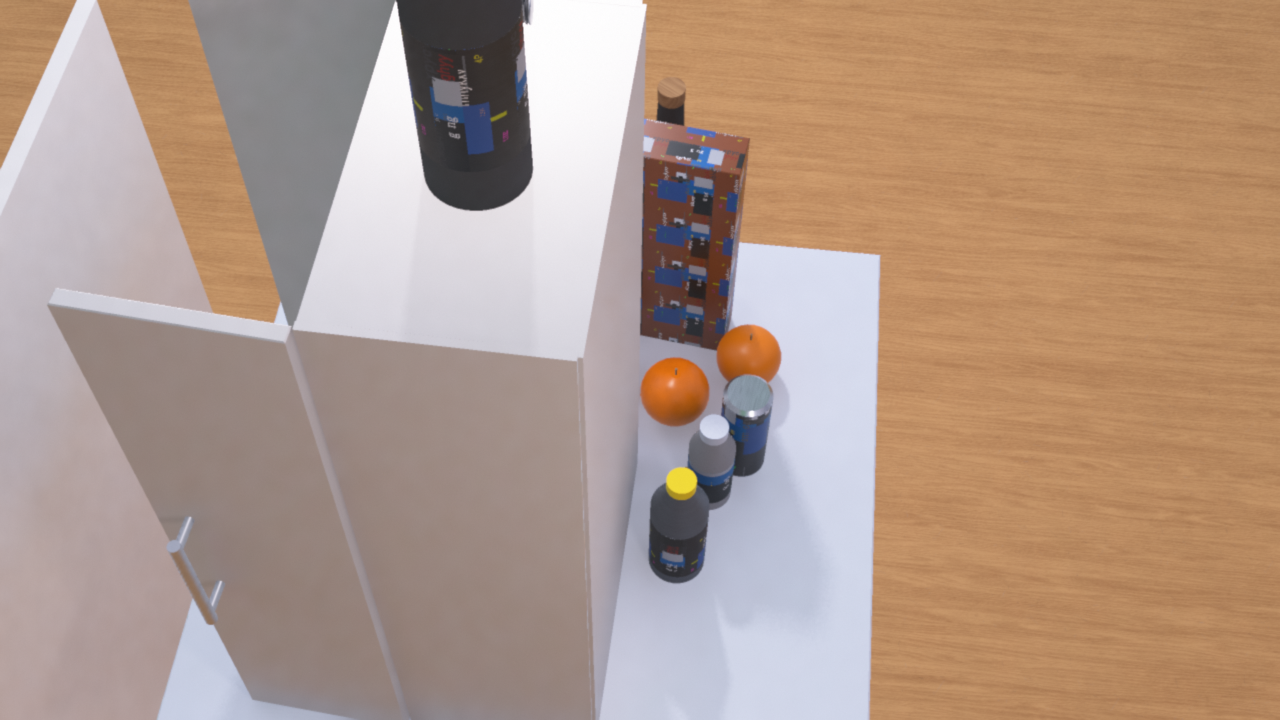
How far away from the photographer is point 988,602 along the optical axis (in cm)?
235.2

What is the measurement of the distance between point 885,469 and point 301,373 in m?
1.594

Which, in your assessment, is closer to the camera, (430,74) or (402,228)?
(430,74)

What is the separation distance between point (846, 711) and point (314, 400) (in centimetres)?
74.0

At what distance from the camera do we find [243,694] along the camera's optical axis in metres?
1.561

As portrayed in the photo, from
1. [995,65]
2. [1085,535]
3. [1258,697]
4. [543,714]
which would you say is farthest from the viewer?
[995,65]

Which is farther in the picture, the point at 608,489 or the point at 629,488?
the point at 629,488

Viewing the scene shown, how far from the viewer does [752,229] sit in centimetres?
276.0

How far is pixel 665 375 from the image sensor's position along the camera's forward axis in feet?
5.577

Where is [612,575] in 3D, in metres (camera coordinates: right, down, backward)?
(-0.027, 0.211, -1.504)

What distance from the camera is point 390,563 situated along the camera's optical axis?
1.253 m

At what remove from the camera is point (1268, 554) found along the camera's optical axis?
240.4 centimetres

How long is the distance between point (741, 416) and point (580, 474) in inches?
20.94

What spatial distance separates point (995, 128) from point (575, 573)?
1927 millimetres

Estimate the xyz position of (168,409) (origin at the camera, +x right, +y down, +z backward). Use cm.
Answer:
(-33.2, 3.5, -108.2)

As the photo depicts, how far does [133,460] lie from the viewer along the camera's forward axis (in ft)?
3.801

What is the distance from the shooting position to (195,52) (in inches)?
117.86

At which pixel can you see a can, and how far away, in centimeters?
[748, 420], 160.7 centimeters
